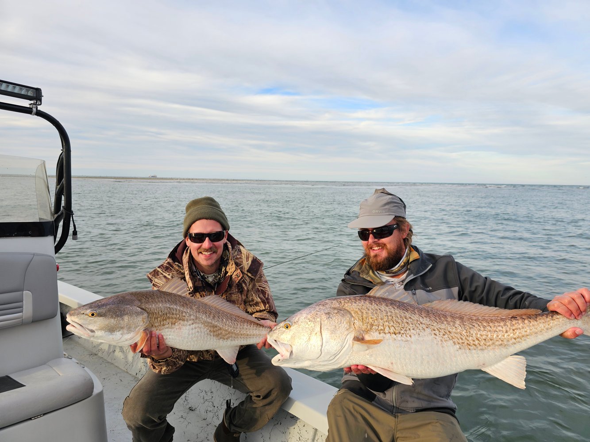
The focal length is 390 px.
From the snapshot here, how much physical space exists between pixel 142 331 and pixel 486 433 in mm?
4179

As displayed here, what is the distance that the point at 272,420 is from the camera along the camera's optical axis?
3.47 metres

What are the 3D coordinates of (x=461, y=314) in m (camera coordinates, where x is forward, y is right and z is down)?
(2.58, 1.09, 0.61)

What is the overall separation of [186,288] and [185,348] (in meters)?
0.48

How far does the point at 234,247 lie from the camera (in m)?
3.71

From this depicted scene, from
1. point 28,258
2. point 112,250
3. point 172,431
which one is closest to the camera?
point 28,258

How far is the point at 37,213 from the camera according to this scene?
10.0 feet

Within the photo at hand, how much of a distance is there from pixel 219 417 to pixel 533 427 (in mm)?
3795

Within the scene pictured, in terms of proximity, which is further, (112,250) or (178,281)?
(112,250)

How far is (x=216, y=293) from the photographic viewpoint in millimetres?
3516

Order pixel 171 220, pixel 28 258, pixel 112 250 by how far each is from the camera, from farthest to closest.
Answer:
pixel 171 220, pixel 112 250, pixel 28 258

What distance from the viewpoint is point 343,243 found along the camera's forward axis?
1580cm

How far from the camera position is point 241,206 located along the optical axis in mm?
33344

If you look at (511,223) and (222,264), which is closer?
(222,264)

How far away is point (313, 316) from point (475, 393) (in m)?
4.13

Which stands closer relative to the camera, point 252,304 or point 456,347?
point 456,347

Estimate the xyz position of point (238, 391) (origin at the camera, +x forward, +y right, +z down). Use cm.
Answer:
(364, -52, 158)

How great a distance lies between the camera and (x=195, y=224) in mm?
3381

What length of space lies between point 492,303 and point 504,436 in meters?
2.62

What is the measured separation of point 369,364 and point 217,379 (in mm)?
1683

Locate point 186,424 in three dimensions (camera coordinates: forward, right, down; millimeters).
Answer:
(3891, -1077, 2012)

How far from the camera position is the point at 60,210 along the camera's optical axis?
3525 mm

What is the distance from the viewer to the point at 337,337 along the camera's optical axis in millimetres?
2389
